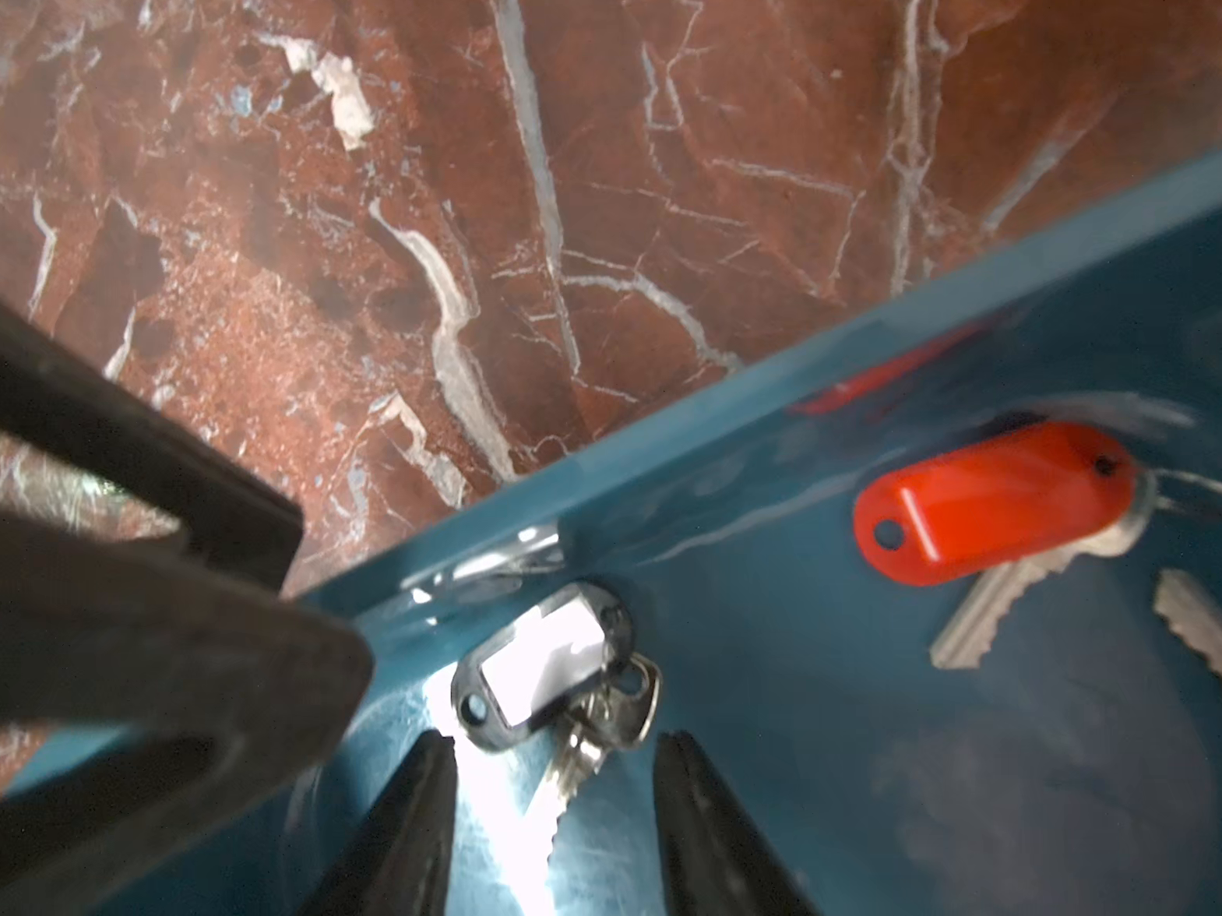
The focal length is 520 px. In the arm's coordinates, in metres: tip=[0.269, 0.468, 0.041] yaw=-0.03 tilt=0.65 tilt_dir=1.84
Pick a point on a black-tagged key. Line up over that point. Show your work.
Black-tagged key: at (543, 669)
Going straight down, the gripper lands at: (577, 713)
Error right in the image: about -0.008 m
Error up in the image: about 0.008 m
Image right, in the arm's axes = (cos(yaw), sin(yaw)) = (cos(-0.03), sin(-0.03)) = (1.000, -0.030)
Image up, in the arm's axes = (-sin(yaw), cos(yaw)) = (0.030, 1.000)
Move = error right * image right + error up * image up = -0.008 * (1.000, -0.030) + 0.008 * (0.030, 1.000) = (-0.008, 0.008) m
Goal = tip + move = (0.269, 0.468) + (-0.008, 0.008) = (0.261, 0.476) m
Length of the move = sqrt((-0.008)^2 + 0.008^2) = 0.011 m
Lined up before the move (within 0.02 m)? 0.011 < 0.02, so yes
